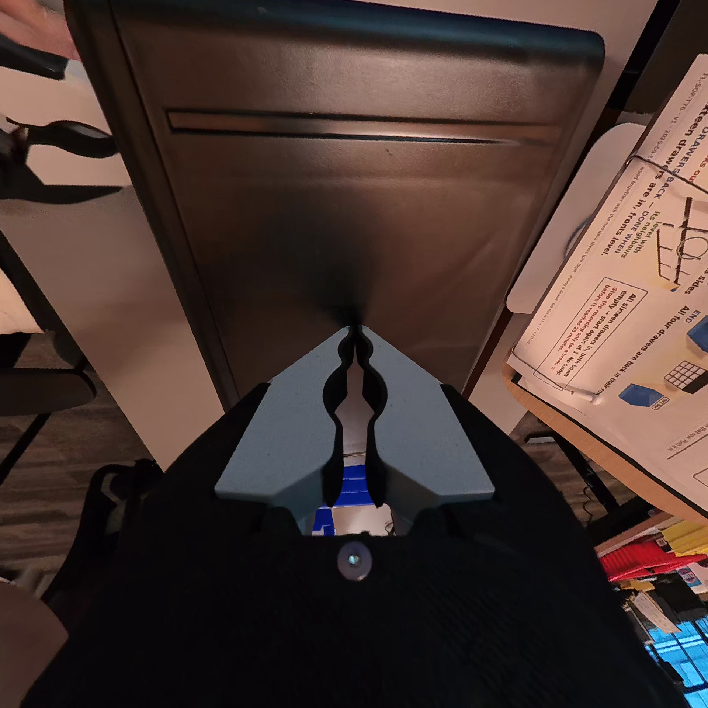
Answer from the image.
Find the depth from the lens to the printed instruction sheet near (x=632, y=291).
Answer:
Around 25.8 cm
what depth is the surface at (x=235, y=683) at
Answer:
Around 3.8 cm
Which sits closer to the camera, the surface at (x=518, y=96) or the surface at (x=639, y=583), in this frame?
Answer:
The surface at (x=518, y=96)
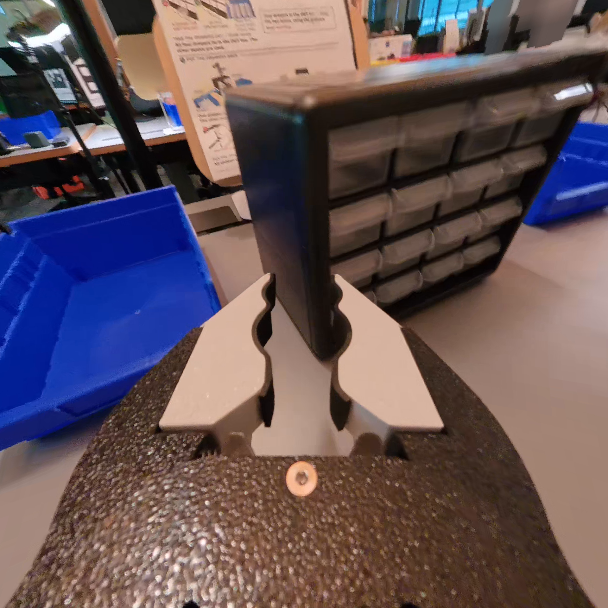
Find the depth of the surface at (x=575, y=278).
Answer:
Around 32.4 cm
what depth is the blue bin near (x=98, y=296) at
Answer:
Around 37.2 cm
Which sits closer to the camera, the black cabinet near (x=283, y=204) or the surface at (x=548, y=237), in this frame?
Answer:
The black cabinet near (x=283, y=204)
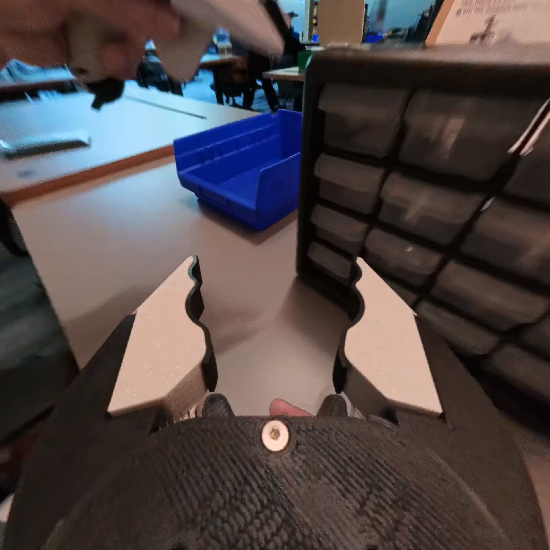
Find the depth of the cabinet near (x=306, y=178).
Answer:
Around 20.3 cm
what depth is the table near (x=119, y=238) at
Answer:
Around 37.7 cm
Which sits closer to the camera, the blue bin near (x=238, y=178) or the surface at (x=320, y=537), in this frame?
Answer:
The surface at (x=320, y=537)
